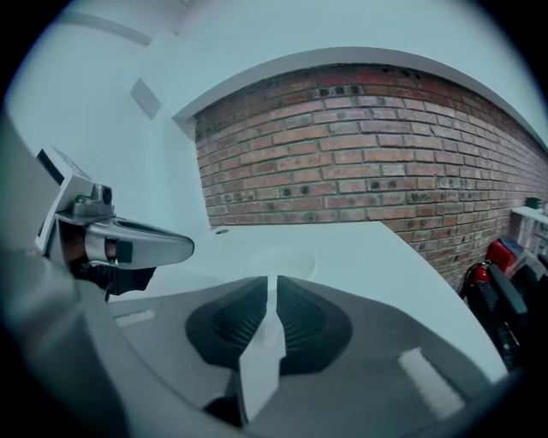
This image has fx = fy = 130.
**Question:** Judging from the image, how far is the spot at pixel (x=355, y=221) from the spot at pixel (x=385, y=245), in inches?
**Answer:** They're about 8.3 in apart.

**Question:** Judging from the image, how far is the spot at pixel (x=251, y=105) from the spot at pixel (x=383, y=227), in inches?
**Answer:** They're about 30.2 in apart.

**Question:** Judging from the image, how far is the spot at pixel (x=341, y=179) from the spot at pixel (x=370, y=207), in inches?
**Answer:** They're about 6.6 in apart.

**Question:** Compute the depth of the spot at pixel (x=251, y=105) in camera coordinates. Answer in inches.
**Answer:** Looks like 19.6 in.

